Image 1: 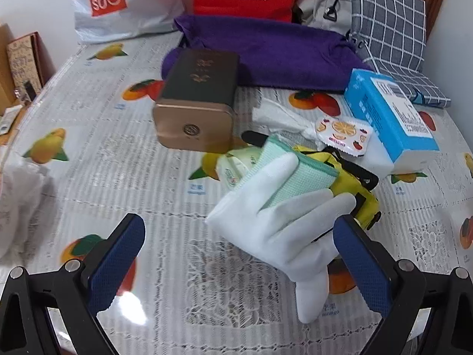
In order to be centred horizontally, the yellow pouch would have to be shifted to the left.
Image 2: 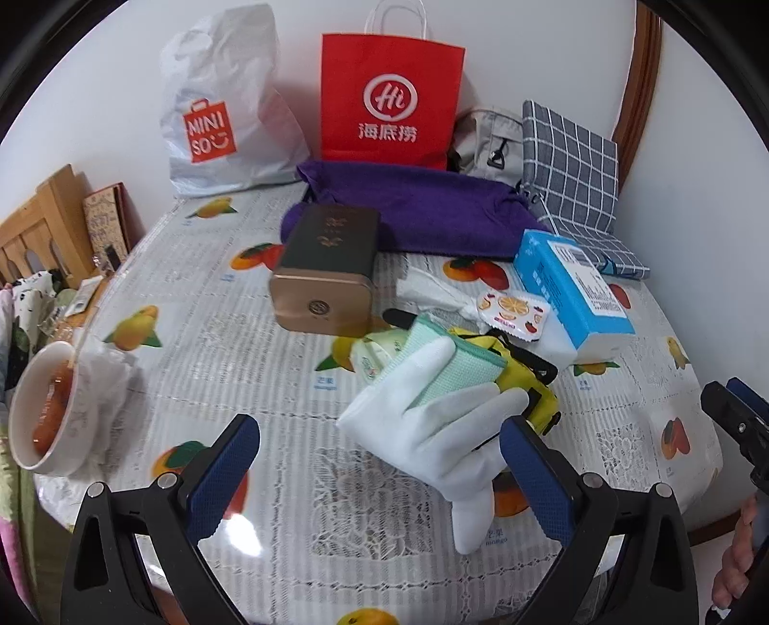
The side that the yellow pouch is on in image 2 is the right.
